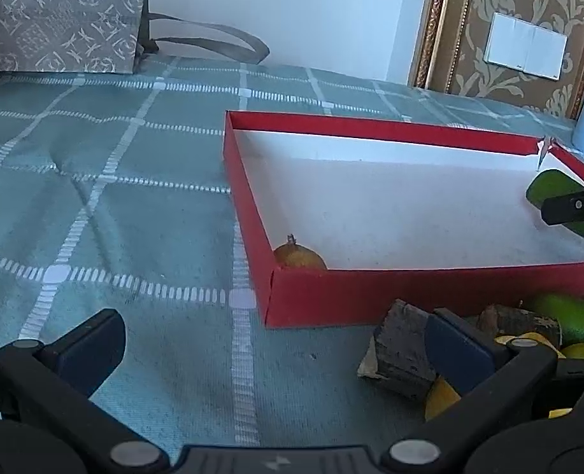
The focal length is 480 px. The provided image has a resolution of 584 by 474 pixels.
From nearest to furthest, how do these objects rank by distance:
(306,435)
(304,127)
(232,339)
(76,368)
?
(76,368)
(306,435)
(232,339)
(304,127)

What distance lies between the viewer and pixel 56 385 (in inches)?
3.04

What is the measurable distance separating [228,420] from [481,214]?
0.25 metres

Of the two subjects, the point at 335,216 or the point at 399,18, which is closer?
the point at 335,216

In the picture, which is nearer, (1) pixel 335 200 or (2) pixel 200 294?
(2) pixel 200 294

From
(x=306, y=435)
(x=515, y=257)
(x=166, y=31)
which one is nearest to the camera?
(x=306, y=435)

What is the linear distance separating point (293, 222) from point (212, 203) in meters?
0.05

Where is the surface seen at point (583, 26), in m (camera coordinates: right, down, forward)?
(0.565, -0.389, 0.722)

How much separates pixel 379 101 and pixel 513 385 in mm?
521

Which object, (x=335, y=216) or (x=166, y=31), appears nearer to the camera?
(x=335, y=216)

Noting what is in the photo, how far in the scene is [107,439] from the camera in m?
0.07

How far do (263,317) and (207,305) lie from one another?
27 millimetres

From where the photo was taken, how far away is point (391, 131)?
1.240ft

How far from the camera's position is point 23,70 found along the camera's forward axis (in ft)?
1.40

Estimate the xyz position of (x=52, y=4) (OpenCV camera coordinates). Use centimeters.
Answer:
(-26.0, -24.9, 42.4)

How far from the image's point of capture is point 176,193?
295 millimetres

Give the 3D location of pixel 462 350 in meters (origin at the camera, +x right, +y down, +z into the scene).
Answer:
(0.043, 0.029, 0.113)

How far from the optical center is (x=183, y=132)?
379 millimetres

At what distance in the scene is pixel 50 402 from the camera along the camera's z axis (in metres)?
0.07

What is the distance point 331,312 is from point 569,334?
4.67 inches

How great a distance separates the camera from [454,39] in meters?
0.71

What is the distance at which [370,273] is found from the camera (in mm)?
199
